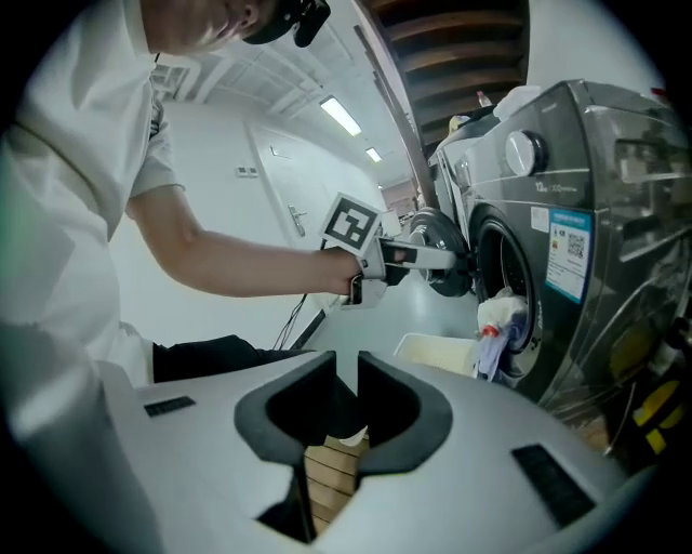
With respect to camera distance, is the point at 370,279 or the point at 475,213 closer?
the point at 370,279

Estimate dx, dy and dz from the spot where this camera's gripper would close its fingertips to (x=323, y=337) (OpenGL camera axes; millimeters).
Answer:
(-183, -462, -1208)

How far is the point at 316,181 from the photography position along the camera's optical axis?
6.603 ft

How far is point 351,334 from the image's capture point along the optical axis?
4.028 feet

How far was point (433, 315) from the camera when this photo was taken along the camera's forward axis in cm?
106.3

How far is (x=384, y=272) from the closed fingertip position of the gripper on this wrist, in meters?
0.139

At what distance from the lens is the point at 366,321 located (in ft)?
4.334

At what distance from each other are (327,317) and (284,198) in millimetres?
1246

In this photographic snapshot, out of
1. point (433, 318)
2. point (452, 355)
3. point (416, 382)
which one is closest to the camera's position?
point (416, 382)

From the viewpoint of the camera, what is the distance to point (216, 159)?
0.872m

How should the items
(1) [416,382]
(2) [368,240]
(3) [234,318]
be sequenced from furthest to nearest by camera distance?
(3) [234,318] > (2) [368,240] > (1) [416,382]

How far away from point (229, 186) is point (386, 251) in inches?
52.49

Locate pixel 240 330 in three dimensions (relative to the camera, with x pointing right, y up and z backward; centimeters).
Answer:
(-65.6, -34.2, -88.7)

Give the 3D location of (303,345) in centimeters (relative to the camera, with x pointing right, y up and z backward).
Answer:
(-36.1, -58.7, -128.5)

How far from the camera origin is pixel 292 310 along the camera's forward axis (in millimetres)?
1295

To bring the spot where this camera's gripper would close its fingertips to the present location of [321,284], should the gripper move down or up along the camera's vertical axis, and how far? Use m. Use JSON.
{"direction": "up", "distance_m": 0.040}

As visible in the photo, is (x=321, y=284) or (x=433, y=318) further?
(x=433, y=318)

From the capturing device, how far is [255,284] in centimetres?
22.1

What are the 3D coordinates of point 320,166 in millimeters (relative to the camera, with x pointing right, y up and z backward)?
(-392, 1653, -2202)

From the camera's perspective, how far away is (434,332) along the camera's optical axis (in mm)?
918

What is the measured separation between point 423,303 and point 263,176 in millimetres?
1757

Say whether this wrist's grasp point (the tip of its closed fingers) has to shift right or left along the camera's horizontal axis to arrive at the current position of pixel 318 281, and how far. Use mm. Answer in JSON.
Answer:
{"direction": "left", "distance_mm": 35}

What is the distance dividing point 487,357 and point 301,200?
1.928 metres

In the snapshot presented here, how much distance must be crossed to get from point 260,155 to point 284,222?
0.694 m

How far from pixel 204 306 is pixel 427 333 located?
1319 millimetres

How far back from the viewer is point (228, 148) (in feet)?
3.143

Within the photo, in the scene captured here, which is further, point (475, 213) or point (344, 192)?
point (344, 192)
